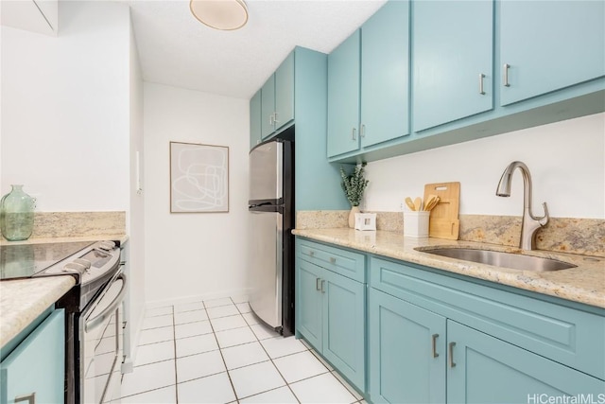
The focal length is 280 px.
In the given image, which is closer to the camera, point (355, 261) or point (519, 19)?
point (519, 19)

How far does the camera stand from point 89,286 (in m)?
0.87

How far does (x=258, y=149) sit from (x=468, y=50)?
1728 mm

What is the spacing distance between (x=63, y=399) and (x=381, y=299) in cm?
122

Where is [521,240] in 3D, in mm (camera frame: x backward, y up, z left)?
(-1321, -186, -1049)

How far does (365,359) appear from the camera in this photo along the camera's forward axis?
1.47m

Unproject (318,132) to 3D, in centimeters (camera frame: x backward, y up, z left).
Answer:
(-234, 59, -13)

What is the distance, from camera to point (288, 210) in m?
2.29

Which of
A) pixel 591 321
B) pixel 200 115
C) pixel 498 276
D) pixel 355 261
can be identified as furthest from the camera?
pixel 200 115

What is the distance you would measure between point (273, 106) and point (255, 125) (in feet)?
1.97

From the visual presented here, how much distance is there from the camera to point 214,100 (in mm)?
3246

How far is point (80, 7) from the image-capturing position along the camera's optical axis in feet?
5.72

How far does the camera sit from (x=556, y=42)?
1.01 metres

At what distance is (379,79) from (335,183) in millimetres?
916

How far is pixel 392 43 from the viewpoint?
1.71 meters

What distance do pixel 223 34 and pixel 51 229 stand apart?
1.78 m

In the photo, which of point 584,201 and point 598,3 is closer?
point 598,3

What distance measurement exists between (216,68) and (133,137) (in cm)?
111

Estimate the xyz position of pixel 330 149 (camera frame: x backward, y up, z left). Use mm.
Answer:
(-2312, 436, -234)

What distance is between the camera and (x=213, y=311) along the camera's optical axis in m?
2.83

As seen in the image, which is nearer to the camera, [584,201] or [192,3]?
[584,201]

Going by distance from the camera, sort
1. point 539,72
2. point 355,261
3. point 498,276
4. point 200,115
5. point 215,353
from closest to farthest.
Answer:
point 498,276, point 539,72, point 355,261, point 215,353, point 200,115

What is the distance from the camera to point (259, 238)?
2.55 meters
